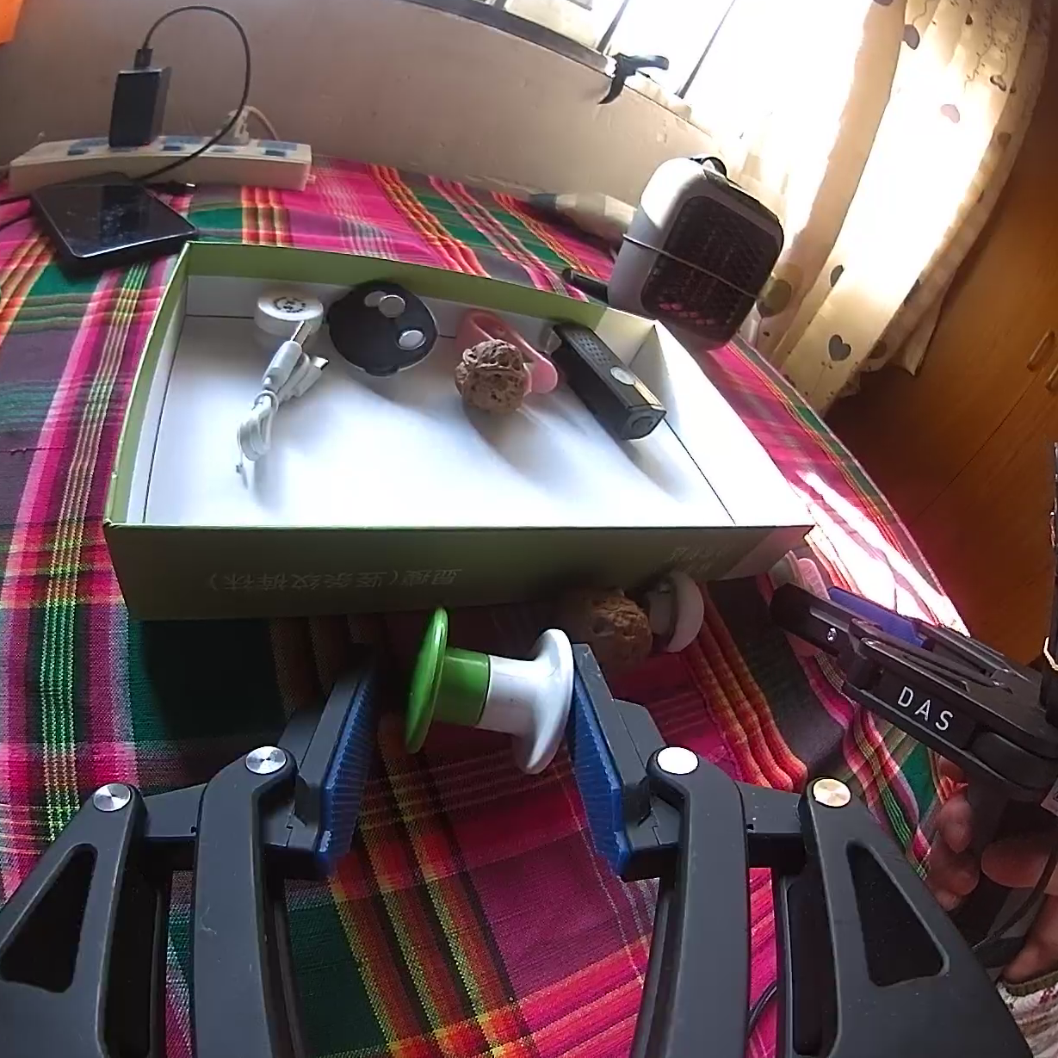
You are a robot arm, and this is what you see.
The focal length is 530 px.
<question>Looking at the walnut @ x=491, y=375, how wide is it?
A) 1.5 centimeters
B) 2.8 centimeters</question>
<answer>B</answer>
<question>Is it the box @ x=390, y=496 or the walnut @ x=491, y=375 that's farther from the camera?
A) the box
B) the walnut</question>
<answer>B</answer>
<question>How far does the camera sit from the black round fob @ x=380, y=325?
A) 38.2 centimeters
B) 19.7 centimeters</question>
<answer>B</answer>
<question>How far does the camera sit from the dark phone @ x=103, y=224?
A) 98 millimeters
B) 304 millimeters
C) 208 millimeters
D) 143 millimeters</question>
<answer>C</answer>
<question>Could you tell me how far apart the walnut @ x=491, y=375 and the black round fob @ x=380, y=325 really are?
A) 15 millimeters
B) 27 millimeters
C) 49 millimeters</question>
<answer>C</answer>
